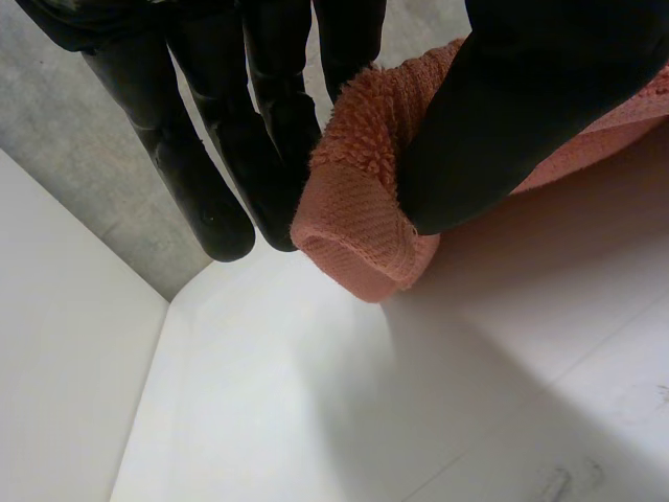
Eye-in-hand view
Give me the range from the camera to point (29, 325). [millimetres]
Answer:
376 millimetres
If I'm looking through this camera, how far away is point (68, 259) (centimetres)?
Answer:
49.9 centimetres
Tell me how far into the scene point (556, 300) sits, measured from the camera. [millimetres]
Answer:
184 millimetres
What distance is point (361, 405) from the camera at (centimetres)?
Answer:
21.0 centimetres
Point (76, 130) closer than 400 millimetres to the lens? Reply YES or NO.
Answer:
NO
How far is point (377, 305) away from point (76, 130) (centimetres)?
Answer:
52.8 centimetres
